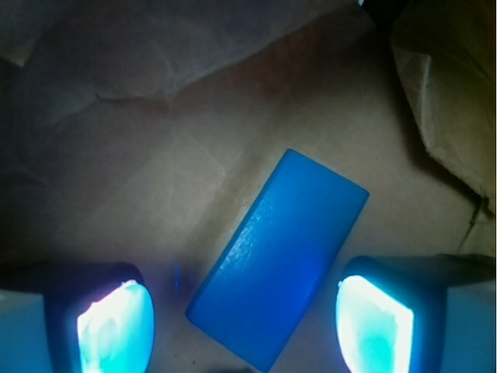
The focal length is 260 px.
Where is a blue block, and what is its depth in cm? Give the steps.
Pixel: (252, 299)
Edges: (225, 345), (329, 170)
Size in the image = sqrt((329 - 225)**2 + (345 - 170)**2) = 204 px
Actual size ~ 6.0 cm
Depth = focal length * actual size / size in the image = 260 * 6.0 / 204 = 7.6 cm
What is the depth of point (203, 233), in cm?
8.8
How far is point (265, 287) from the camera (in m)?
0.074
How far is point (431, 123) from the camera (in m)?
0.075
